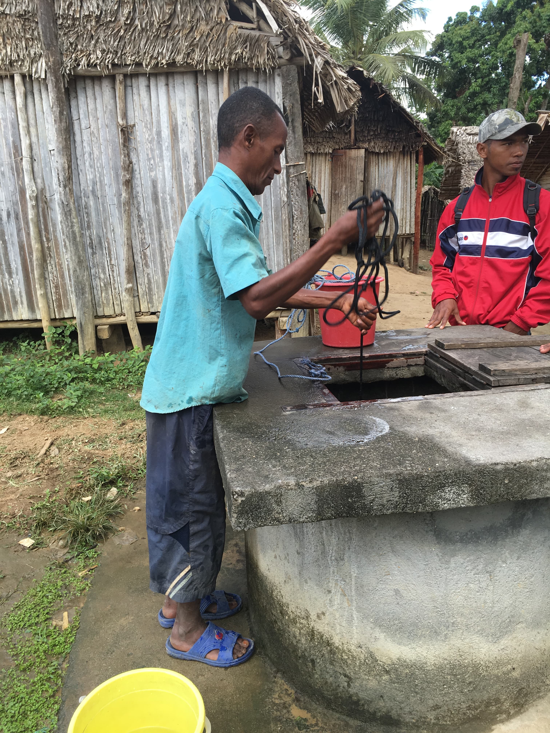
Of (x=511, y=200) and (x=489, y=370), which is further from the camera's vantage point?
(x=511, y=200)

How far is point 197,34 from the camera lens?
4.78 meters

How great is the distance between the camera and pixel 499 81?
57.0 feet

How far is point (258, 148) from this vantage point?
1771 millimetres

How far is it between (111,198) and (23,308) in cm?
155

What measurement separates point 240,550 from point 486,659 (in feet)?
4.62

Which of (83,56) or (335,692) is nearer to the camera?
(335,692)

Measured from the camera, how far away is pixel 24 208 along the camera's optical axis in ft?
17.8

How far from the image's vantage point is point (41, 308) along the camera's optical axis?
5.60m

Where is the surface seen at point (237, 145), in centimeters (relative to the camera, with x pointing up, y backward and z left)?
(74, -178, 12)

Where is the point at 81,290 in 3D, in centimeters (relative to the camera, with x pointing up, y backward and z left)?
(78, -545, 199)

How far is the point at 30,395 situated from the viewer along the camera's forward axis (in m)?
4.84

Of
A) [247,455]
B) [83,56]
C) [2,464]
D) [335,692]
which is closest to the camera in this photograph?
[247,455]

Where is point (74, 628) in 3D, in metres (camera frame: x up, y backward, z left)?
(-1.14, -2.31, 0.87)

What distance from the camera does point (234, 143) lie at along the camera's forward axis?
1.79 meters

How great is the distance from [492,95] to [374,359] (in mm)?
18573

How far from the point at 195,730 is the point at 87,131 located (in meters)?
5.30

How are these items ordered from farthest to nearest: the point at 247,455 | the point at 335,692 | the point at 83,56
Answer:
the point at 83,56
the point at 335,692
the point at 247,455

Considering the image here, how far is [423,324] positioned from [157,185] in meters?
4.74

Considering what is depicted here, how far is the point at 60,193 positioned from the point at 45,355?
5.49 ft

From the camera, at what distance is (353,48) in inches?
651

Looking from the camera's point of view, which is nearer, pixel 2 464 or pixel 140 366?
pixel 2 464

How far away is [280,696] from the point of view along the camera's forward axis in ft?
6.35
